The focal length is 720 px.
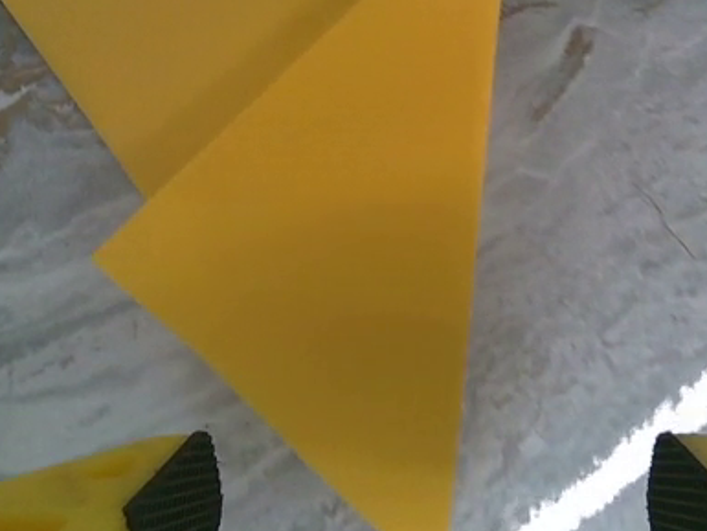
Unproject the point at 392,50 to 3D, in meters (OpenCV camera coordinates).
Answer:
(0.006, -0.032, 0.104)

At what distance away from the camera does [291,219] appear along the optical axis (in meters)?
0.120

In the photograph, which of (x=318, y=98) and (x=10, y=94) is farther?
(x=10, y=94)

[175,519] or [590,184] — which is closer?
[175,519]

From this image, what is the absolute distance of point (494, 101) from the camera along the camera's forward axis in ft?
0.489

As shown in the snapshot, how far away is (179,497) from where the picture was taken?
0.085 m

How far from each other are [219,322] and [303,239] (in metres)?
0.023

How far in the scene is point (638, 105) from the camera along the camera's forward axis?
0.149m

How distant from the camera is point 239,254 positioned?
12.6 centimetres

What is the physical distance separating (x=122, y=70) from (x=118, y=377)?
0.060 m

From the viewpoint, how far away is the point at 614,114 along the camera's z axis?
0.489 ft

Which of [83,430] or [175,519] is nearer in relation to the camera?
[175,519]

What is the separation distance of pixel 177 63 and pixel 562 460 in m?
0.110

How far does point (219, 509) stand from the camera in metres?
0.100

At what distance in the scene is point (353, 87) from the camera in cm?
10.8

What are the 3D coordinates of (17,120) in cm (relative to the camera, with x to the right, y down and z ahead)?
(-6.7, -2.9, 14.9)

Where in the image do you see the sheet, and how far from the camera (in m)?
(303, 129), 0.114 m

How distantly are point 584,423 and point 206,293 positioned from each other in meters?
0.082
